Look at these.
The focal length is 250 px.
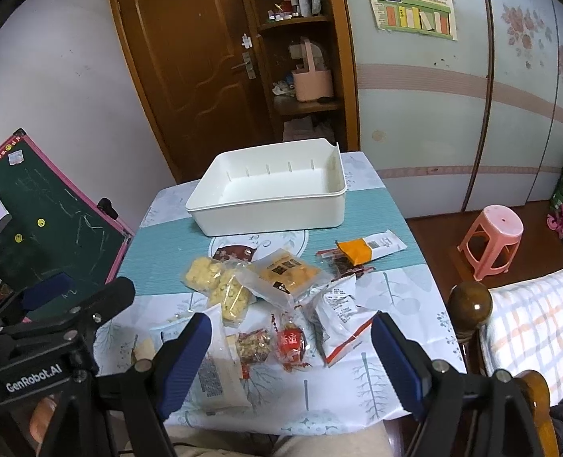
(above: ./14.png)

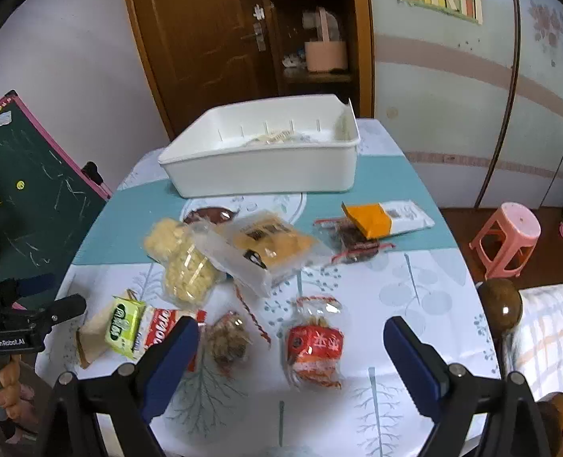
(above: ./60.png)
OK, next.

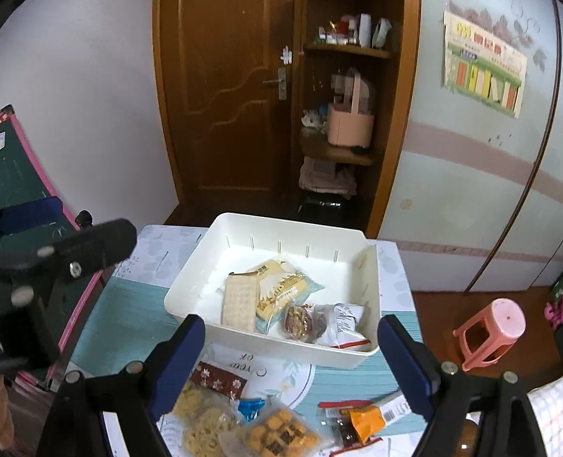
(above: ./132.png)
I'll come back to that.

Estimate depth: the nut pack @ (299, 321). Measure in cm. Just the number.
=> 36.4
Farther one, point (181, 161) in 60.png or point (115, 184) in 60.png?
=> point (115, 184) in 60.png
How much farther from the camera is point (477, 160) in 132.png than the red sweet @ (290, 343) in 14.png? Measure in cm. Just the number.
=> 42.9
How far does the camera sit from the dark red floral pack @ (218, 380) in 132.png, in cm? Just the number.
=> 29.5
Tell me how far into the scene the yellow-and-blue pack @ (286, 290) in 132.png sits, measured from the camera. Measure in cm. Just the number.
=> 40.2
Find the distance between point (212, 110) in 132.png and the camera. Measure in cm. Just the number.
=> 134.7
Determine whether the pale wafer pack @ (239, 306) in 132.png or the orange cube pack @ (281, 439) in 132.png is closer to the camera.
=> orange cube pack
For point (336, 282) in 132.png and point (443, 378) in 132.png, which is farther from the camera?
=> point (336, 282) in 132.png
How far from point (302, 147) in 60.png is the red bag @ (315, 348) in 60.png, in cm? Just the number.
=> 23.4
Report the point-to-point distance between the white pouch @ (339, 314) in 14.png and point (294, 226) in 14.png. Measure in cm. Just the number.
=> 22.6
